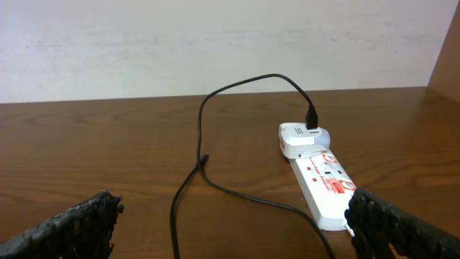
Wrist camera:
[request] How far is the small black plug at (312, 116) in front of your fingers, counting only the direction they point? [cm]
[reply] That'd be 24.9cm.
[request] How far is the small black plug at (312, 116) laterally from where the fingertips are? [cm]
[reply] Maybe 12.3cm right.
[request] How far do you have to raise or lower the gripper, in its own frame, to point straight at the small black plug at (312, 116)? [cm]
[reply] The gripper should go 5.5cm down.
